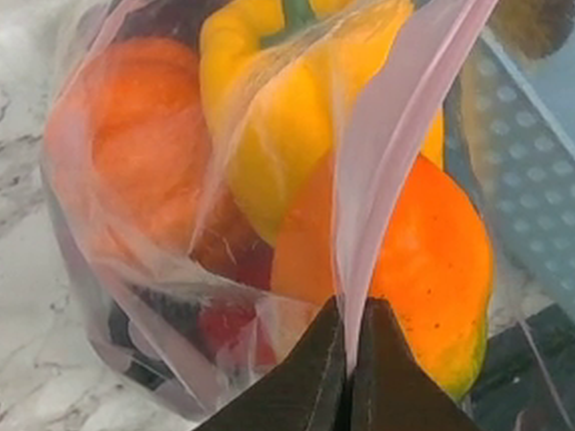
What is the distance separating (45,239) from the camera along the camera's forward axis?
0.381 meters

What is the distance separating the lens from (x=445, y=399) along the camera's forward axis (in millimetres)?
92

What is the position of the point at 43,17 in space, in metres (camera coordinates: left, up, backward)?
(0.111, 0.092, -0.380)

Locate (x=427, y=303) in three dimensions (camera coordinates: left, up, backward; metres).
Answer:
(-0.031, -0.019, -0.171)

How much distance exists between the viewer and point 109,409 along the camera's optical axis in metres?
0.392

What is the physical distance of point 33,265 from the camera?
379 mm

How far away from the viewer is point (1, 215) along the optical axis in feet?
1.228

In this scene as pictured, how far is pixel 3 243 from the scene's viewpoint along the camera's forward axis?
1.230 feet

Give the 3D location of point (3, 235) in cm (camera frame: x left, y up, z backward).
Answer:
(12.7, -0.9, -37.5)

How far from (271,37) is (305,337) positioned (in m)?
0.120

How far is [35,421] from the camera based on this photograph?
1.247 feet

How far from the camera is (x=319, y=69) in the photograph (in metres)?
0.195

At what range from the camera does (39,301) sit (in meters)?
0.380
